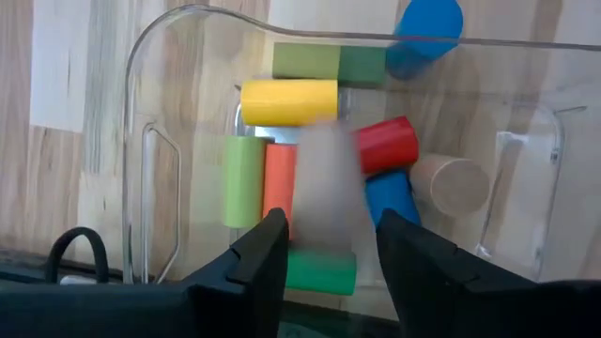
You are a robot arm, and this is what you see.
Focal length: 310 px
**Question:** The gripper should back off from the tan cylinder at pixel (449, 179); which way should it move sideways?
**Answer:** Left

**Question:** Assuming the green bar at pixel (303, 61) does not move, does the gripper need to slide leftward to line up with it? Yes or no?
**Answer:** Yes

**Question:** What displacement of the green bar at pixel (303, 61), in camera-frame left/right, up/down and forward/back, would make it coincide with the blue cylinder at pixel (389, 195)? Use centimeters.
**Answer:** Right by 5.3 centimetres, down by 9.0 centimetres, back by 1.8 centimetres

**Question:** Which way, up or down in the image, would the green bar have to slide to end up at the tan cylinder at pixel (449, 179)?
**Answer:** Down

